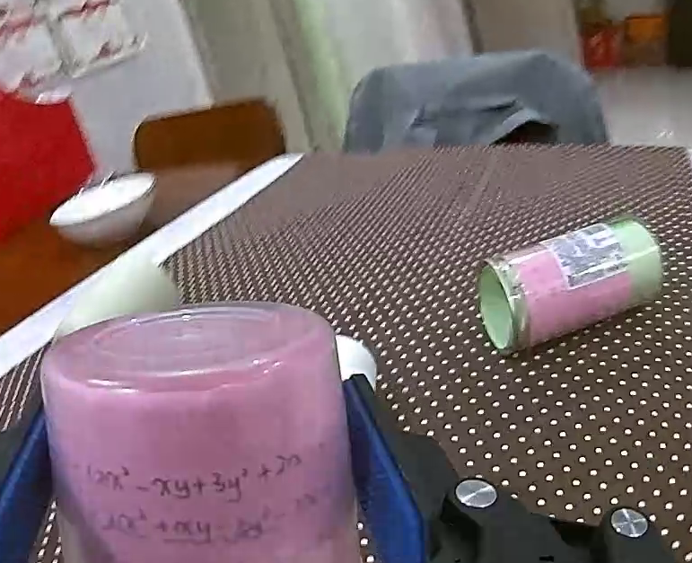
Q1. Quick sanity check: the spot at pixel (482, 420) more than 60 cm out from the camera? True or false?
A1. false

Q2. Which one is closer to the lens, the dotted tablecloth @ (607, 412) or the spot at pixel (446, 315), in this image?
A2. dotted tablecloth @ (607, 412)

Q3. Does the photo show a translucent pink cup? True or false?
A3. true

